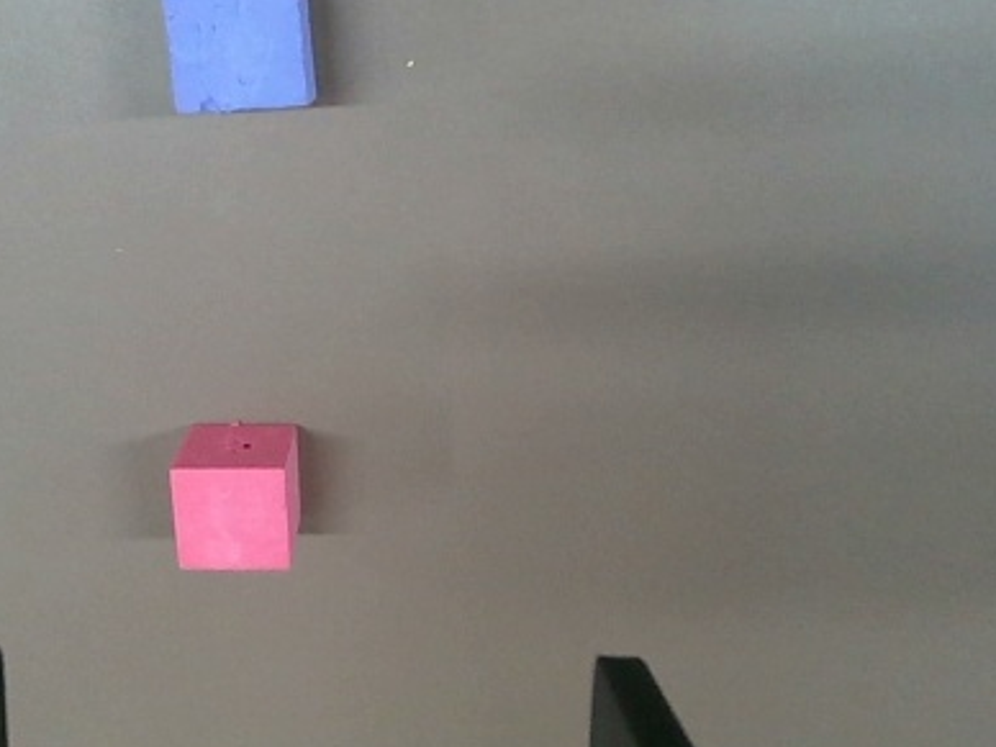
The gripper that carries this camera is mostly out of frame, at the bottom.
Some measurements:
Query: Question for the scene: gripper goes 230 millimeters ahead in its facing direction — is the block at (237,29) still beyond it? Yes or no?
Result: yes
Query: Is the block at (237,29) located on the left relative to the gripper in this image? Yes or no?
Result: yes
